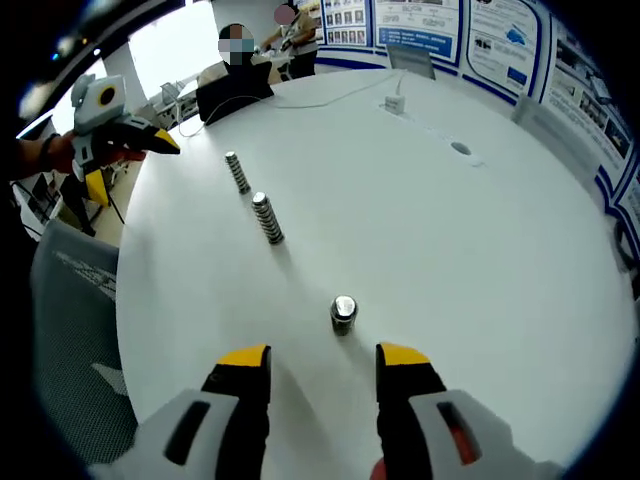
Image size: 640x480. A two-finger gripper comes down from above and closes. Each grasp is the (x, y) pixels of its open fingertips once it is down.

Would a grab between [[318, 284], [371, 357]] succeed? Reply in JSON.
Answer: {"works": true}

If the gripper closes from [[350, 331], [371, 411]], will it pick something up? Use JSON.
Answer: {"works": false, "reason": "finger_hits_object"}

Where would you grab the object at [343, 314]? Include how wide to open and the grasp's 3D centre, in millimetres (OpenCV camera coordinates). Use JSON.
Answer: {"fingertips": [[316, 318], [370, 320]], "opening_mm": 36, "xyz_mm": [13, 47, 132]}

